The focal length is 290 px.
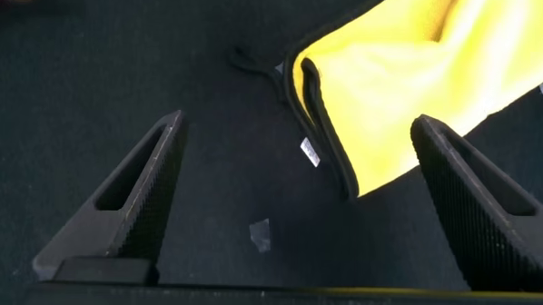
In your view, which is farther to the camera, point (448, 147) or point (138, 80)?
point (138, 80)

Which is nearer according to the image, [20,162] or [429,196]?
[20,162]

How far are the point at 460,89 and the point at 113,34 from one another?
0.289 m

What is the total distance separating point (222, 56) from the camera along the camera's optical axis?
0.252 metres

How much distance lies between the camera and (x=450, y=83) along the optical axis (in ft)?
0.801

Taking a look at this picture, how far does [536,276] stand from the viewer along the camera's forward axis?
0.219 ft

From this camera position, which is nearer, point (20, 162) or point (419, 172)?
point (20, 162)

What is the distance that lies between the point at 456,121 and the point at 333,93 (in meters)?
0.103

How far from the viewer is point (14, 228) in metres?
0.216

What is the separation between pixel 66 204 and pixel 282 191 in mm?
173

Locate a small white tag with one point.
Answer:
(310,152)

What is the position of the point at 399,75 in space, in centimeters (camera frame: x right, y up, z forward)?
(10.6, 6.3, 24.5)

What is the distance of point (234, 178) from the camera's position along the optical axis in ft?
0.813

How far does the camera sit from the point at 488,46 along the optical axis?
0.231 metres

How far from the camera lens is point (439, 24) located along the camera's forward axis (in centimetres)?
25.7

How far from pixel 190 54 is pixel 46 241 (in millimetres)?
187

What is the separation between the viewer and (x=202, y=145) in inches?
9.64

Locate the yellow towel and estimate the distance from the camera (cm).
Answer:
(405, 75), 24.5 cm

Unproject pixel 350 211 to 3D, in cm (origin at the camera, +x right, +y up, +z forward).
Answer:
(7.0, -5.3, 26.2)
